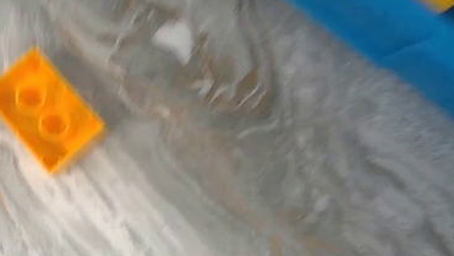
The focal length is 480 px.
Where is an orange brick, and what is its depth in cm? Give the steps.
Pixel: (43, 110)
Endpoints: (7, 69), (80, 152)
Size in pixels = √((80 - 7)² + (152 - 69)²) = 111 px
Physical size ≈ 4.9 cm
Depth = focal length · physical size / size in pixels = 480 · 4.9 / 111 = 21.2 cm
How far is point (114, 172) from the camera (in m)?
0.224
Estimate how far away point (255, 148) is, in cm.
22.7
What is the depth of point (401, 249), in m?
0.221
